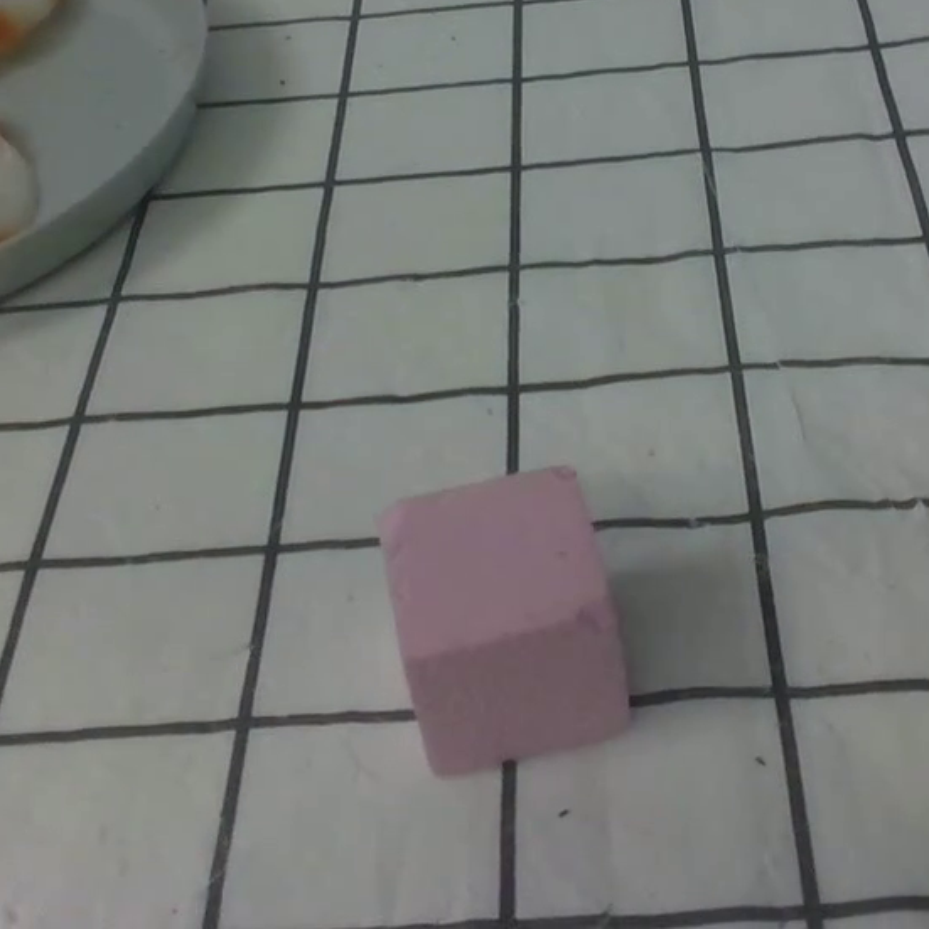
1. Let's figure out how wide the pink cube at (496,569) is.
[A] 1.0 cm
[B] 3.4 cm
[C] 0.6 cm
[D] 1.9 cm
B
